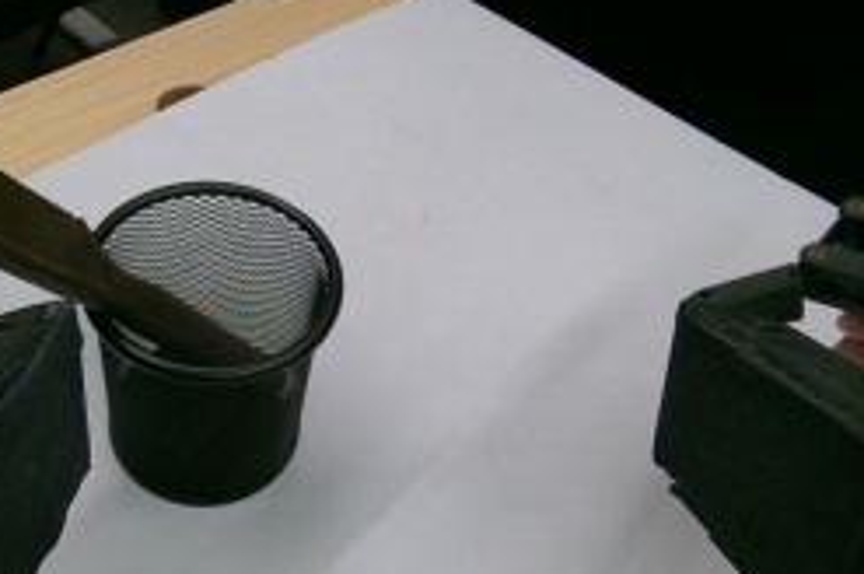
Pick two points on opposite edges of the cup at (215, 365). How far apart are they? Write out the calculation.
Physical size ≈ 12.6 cm
Edges: (215, 183), (215, 502)
Size in the image = 502 − 183 = 319 px
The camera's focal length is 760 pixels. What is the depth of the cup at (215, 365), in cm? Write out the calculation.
Distance from the camera = focal length × physical size / size in the image = 760 × 12.6 / 319 = 30.0 cm
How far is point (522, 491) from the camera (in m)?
0.34
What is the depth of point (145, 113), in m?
0.49
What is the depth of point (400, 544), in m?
0.32
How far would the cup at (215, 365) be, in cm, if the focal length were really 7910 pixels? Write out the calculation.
Distance from the camera = focal length × physical size / size in the image = 7910 × 12.6 / 319 = 312.4 cm
